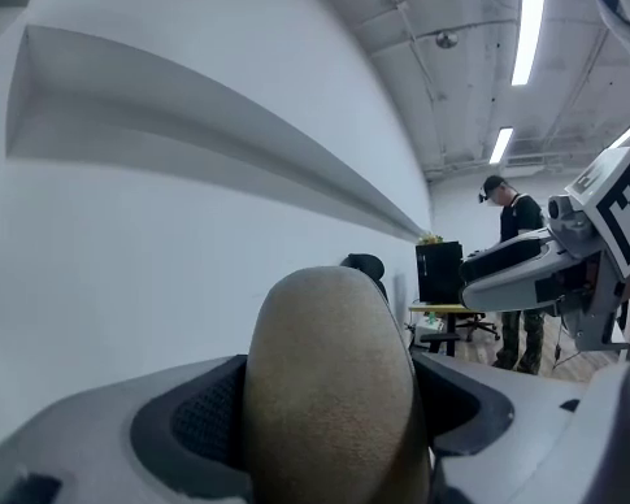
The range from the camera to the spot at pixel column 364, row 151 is 2.8 ft.
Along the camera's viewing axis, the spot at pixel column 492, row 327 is 6.0 ft out.
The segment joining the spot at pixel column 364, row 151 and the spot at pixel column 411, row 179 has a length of 4.8 ft.
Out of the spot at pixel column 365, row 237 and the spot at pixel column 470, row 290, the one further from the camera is the spot at pixel column 365, row 237.
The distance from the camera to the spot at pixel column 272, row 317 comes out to 0.3 ft.
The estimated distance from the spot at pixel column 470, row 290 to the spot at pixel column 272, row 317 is 0.5 ft.
